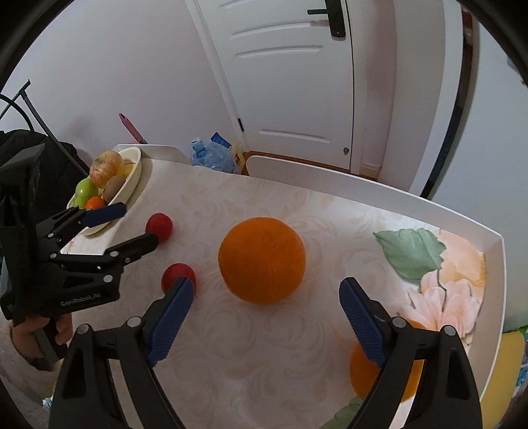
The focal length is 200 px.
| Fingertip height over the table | 27 mm. |
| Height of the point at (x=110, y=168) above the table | 47 mm. |
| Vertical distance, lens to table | 153 mm. |
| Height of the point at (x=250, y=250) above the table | 46 mm. |
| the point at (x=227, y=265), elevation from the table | 40 mm. |
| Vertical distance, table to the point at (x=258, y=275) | 40 mm. |
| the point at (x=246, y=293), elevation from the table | 31 mm. |
